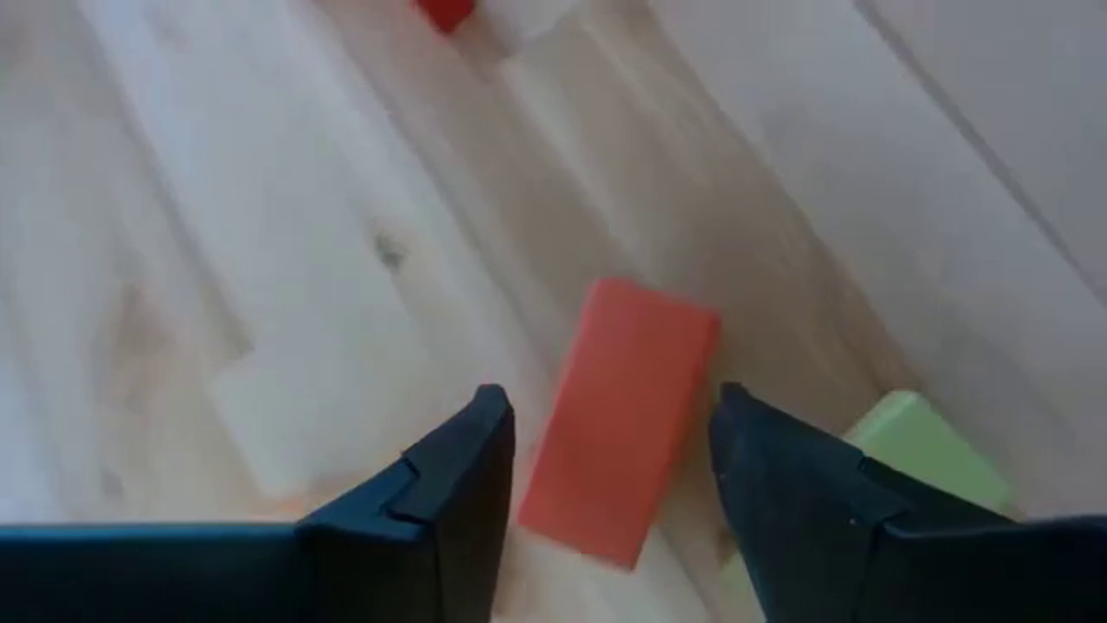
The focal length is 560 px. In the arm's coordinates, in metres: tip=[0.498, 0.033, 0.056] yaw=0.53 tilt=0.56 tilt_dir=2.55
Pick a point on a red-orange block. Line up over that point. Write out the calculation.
Red-orange block: at (618, 421)
Where the gripper would land: (621, 413)
Offset right in the picture ~ -0.001 m
Offset up in the picture ~ -0.002 m
Picture right, in the arm's axes = (cos(yaw), sin(yaw)) = (cos(0.53), sin(0.53)) = (0.863, 0.506)
Picture up, in the arm's axes = (-sin(yaw), cos(yaw)) = (-0.506, 0.863)
Move = offset right * picture right + offset up * picture up = -0.001 * (0.863, 0.506) + (-0.002) * (-0.506, 0.863) = (0.000, -0.002) m
Goal = tip + move = (0.498, 0.033) + (0.000, -0.002) = (0.498, 0.031) m
Length of the move = sqrt(0.000**2 + (-0.002)**2) = 0.002 m
Lined up already (within 0.02 m)? 0.002 < 0.02, so yes
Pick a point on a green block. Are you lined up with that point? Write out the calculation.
Green block: at (915, 459)
Where the gripper would land: (621, 413)
Offset right in the picture ~ 0.063 m
Offset up in the picture ~ -0.010 m
Picture right, in the arm's axes = (cos(yaw), sin(yaw)) = (cos(0.53), sin(0.53)) = (0.863, 0.506)
Picture up, in the arm's axes = (-sin(yaw), cos(yaw)) = (-0.506, 0.863)
Move = offset right * picture right + offset up * picture up = 0.063 * (0.863, 0.506) + (-0.010) * (-0.506, 0.863) = (0.059, 0.023) m
Goal = tip + move = (0.498, 0.033) + (0.059, 0.023) = (0.557, 0.056) m
Length of the move = sqrt(0.059**2 + 0.023**2) = 0.063 m
Lined up (within 0.02 m)? 0.063 >= 0.02, so no
